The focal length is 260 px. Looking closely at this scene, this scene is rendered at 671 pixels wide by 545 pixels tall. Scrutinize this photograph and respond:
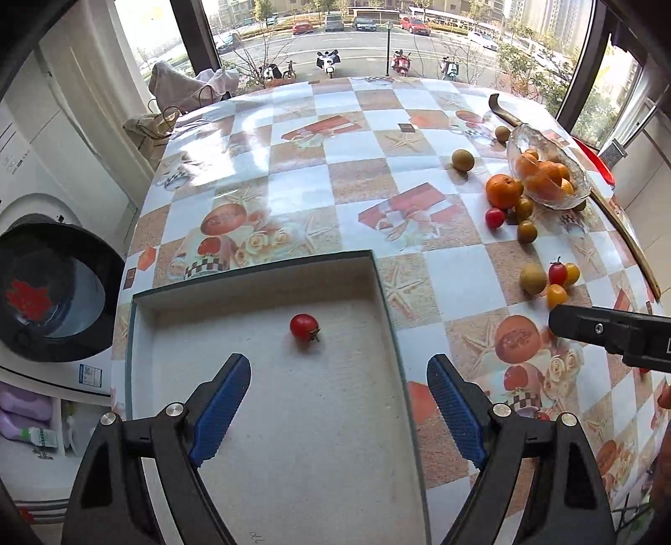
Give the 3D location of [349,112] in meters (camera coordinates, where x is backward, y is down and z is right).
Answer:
(-0.313, -0.253, 0.017)

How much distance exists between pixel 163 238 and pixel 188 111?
58.7 centimetres

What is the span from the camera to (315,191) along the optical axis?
0.814 ft

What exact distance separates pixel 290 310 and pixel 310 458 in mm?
113

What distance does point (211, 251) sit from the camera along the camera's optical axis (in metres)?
0.228

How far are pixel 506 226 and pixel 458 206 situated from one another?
0.058 metres

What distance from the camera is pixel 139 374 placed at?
0.161 metres

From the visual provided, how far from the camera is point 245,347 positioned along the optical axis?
18.5 centimetres

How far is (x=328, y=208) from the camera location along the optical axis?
0.238 metres

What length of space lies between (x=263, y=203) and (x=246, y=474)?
0.245 m

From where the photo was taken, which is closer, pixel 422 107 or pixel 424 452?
pixel 424 452

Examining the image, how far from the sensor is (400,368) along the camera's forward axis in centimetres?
14.5

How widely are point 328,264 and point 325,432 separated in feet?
0.393

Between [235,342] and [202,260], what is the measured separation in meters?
0.093

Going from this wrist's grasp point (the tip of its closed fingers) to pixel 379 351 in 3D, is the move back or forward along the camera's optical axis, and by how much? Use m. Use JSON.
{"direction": "forward", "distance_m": 0.050}

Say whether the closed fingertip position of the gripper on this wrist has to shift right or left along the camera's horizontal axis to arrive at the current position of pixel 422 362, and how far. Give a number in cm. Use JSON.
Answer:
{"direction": "right", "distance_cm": 6.2}

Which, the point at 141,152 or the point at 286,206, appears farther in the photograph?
the point at 141,152

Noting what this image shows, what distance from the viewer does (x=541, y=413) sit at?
0.149 m

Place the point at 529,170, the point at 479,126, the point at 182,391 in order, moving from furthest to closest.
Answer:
the point at 479,126, the point at 529,170, the point at 182,391

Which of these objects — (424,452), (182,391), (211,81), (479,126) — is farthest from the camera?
(211,81)

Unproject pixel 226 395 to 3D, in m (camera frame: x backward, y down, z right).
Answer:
(-0.085, 0.041, -0.042)

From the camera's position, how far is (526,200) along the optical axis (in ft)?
0.695

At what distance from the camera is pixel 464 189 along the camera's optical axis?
0.243 m

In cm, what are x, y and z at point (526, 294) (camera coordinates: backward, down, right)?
(-19.2, 0.7, 17.3)

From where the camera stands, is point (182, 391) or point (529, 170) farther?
point (529, 170)

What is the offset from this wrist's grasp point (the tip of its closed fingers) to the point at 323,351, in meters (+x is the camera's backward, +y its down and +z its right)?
(-0.052, 0.012, -0.010)

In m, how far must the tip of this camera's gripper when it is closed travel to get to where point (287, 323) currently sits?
0.072
